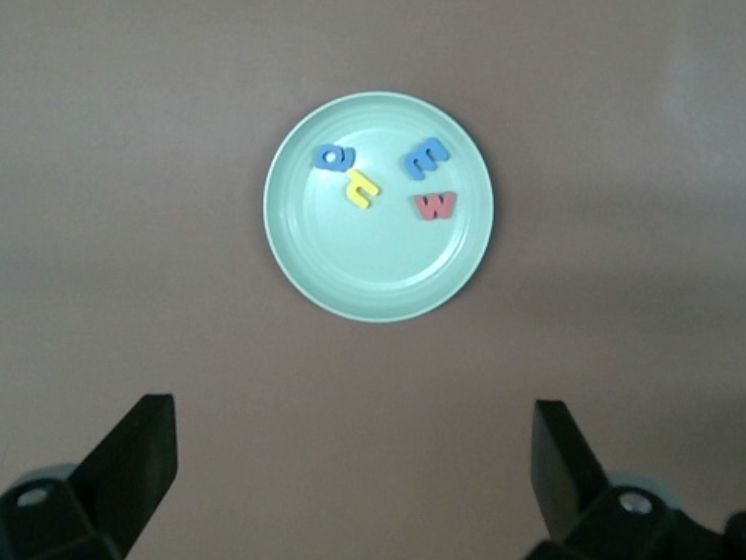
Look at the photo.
### please estimate depth for the green plate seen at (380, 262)
About 22 inches.

### aim check on the green plate, tolerance 2 inches
Answer yes or no.
Yes.

